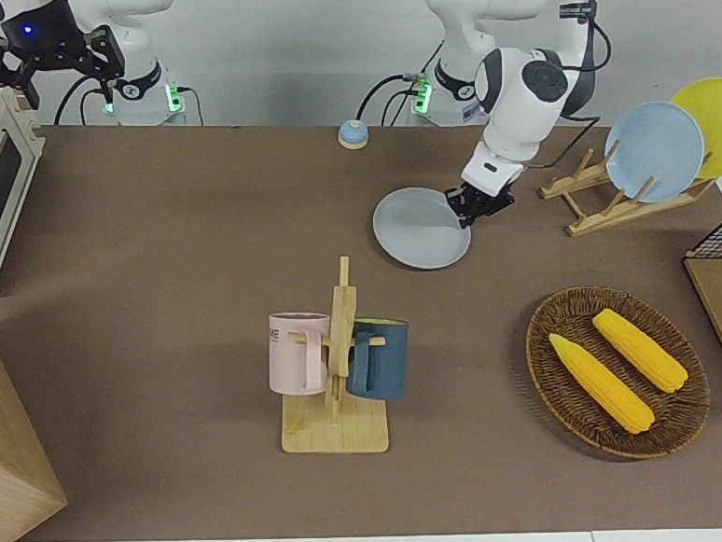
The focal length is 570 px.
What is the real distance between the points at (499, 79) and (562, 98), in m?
0.100
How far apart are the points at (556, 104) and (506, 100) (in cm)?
7.0
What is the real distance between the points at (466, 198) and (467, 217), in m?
0.062
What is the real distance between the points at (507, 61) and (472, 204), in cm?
25.9
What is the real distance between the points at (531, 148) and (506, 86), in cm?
10.5
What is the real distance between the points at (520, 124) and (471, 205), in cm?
21.8
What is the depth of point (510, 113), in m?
0.838
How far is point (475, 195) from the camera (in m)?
1.008
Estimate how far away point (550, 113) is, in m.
0.817
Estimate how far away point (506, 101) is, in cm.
84.1
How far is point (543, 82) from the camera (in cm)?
80.5
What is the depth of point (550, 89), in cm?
80.2
